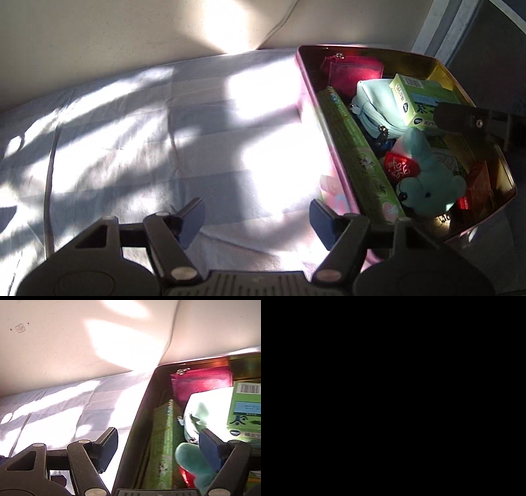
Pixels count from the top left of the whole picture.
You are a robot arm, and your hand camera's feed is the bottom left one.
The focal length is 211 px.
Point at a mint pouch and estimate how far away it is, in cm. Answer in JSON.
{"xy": [205, 405], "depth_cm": 29.5}
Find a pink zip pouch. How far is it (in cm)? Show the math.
Position in the image: (202, 382)
Endpoints: (173, 391), (232, 376)
Apparent size = sqrt((232 - 173)^2 + (391 - 376)^2) = 61 px
True size: about 9.9 cm
Depth = focal length * true size / apparent size = 211 * 9.9 / 61 = 34.2 cm
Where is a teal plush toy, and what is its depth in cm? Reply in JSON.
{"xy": [191, 459], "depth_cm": 19.9}
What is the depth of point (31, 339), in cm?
49.6
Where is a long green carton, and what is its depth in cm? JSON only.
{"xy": [164, 436], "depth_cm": 29.3}
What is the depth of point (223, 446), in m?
0.093
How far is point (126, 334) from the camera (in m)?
0.472
